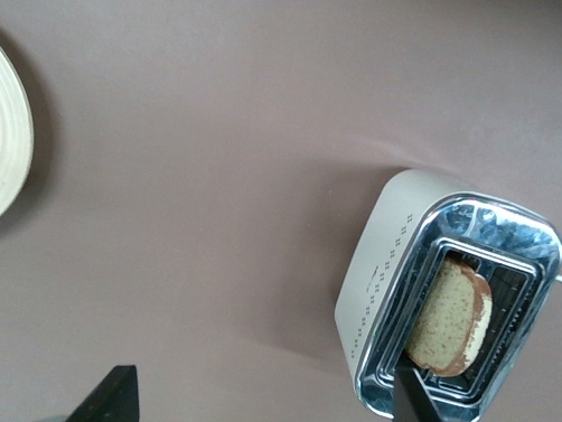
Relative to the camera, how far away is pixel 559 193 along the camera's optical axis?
0.57 m

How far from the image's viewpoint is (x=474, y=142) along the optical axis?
0.55 meters

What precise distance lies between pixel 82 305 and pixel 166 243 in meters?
0.15

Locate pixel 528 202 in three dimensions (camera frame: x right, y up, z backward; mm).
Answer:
(335, 12, -570)

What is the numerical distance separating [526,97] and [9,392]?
0.81 metres

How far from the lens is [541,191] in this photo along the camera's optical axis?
56.7 centimetres

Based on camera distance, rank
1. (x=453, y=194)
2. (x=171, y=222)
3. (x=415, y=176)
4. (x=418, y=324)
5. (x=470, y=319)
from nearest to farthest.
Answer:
(x=470, y=319) → (x=453, y=194) → (x=418, y=324) → (x=415, y=176) → (x=171, y=222)

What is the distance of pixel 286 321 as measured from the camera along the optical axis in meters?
0.60

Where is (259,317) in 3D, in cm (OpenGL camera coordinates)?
(-3.0, -14.8, -60.0)

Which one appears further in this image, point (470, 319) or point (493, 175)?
point (493, 175)

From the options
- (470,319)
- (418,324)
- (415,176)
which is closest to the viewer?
(470,319)

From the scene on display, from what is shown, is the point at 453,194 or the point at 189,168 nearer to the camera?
the point at 453,194

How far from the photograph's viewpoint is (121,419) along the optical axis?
5.37 inches

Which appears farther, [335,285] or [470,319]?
[335,285]

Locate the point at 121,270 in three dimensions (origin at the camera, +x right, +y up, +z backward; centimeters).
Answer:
(-21.1, -7.9, -58.0)

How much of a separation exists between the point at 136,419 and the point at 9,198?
467 mm

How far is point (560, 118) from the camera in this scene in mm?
544

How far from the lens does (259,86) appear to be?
20.82 inches

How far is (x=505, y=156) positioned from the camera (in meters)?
0.56

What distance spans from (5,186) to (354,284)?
0.43m

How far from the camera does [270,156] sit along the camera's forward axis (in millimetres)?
549

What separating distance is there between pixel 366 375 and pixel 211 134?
1.087ft

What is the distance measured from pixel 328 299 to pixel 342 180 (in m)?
0.17
